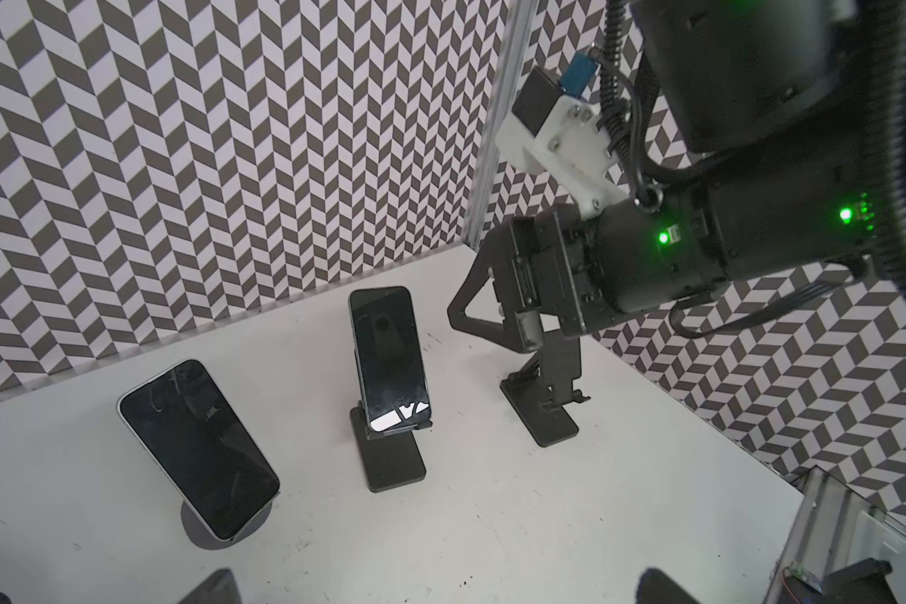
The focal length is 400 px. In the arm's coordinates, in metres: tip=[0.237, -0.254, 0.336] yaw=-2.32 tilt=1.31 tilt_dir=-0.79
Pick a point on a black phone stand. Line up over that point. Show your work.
Black phone stand: pixel (392, 463)
Where the gripper would land: below the picture
Error right in the picture ≈ 0.014 m
Error up in the picture ≈ 0.237 m
Picture right, in the arm's axes = (cos(yaw), sin(yaw)) = (cos(-2.32), sin(-2.32)) = (-0.681, -0.732)
Picture up, in the arm's axes = (-sin(yaw), cos(yaw)) = (0.732, -0.681)
Move = error right × picture right + error up × picture up = 0.014 × (-0.681, -0.732) + 0.237 × (0.732, -0.681) = (0.164, -0.172) m
Goal = tip + move = (0.237, -0.254) + (0.164, -0.172) = (0.401, -0.426) m
Length of the move = √(0.164² + (-0.172)²) = 0.238 m
Lined up before the move (within 0.02 m)? 0.238 ≥ 0.02, so no
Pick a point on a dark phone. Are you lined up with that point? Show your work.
Dark phone: pixel (387, 346)
Where the gripper would land: below the picture
Error right in the picture ≈ -0.006 m
Error up in the picture ≈ 0.295 m
Picture right, in the arm's axes = (cos(yaw), sin(yaw)) = (cos(-2.32), sin(-2.32)) = (-0.681, -0.732)
Picture up, in the arm's axes = (-sin(yaw), cos(yaw)) = (0.732, -0.681)
Move = error right × picture right + error up × picture up = -0.006 × (-0.681, -0.732) + 0.295 × (0.732, -0.681) = (0.220, -0.197) m
Goal = tip + move = (0.237, -0.254) + (0.220, -0.197) = (0.457, -0.451) m
Length of the move = √(0.220² + (-0.197)²) = 0.295 m
Lined up (within 0.02 m)? 0.295 ≥ 0.02, so no
